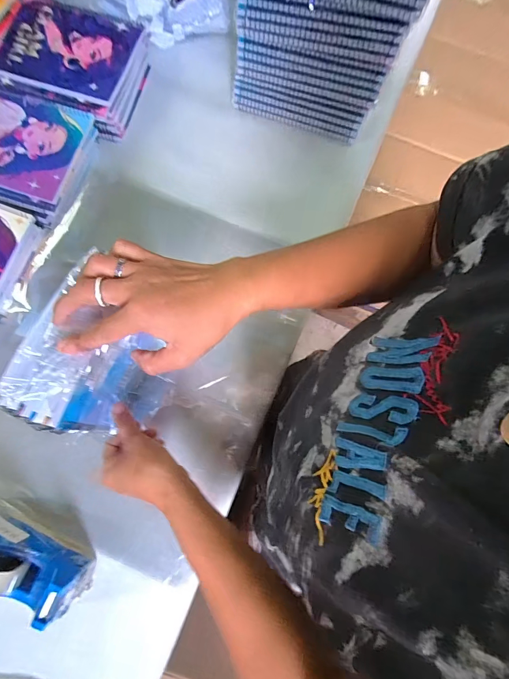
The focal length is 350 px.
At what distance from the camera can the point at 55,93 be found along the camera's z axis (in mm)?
506

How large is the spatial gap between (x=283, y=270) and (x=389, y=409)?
129 mm

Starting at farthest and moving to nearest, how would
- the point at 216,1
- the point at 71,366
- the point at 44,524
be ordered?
the point at 216,1, the point at 44,524, the point at 71,366

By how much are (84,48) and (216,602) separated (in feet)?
2.40

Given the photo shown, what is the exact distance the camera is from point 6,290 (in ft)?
1.42

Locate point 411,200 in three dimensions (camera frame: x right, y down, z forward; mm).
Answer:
(379, -341, 1021)

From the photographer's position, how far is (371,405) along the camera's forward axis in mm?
242

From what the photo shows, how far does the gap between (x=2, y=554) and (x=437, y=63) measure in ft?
4.69

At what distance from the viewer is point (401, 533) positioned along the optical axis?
0.18 meters

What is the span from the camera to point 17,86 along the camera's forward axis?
1.657 ft

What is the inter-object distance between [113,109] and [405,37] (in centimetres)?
38.0

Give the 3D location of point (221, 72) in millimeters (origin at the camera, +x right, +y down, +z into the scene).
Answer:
(-67, -424, 617)

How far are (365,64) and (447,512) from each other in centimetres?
53.5

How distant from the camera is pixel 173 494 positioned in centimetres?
30.0

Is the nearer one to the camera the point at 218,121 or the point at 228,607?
the point at 228,607

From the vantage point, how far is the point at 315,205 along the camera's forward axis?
55.2 centimetres

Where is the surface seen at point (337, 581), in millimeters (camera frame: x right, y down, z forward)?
(45, 143, 198)

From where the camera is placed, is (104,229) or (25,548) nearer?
(25,548)

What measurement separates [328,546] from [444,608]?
0.07 meters

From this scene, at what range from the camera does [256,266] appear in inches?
11.20

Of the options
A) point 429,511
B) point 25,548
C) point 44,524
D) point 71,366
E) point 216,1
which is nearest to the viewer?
point 429,511

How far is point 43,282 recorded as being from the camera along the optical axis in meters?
0.48

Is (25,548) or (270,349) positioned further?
(270,349)
